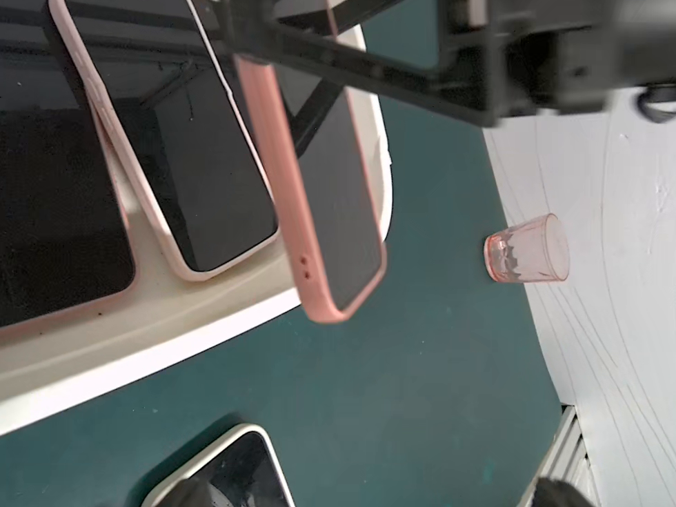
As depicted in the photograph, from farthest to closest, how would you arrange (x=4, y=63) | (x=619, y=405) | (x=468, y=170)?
1. (x=619, y=405)
2. (x=468, y=170)
3. (x=4, y=63)

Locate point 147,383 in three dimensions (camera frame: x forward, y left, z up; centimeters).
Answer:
(24.3, 9.4, -6.1)

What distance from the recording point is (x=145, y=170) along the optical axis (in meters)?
0.241

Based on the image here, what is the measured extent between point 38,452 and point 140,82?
0.167m

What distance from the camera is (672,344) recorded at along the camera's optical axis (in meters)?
0.554

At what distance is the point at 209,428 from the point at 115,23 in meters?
0.203

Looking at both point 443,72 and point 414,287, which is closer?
point 443,72

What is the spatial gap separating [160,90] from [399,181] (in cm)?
24.0

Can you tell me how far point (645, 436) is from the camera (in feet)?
1.963

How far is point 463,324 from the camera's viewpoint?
1.558ft

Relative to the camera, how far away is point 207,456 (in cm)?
25.0

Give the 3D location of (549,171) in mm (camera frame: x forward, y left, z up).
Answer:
(596, -284, 104)

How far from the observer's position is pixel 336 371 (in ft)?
1.099

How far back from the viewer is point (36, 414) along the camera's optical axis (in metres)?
0.142

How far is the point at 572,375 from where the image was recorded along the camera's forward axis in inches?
25.13

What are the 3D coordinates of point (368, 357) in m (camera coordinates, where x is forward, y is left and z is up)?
(0.362, -0.025, -0.075)

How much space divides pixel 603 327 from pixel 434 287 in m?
0.310

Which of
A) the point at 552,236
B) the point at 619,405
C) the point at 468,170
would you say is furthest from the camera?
the point at 619,405

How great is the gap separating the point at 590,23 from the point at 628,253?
1.791ft

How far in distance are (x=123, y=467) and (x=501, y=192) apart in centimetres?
55.9

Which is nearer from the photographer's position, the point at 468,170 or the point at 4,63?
the point at 4,63

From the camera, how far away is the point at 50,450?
210mm

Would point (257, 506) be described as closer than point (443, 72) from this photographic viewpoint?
No
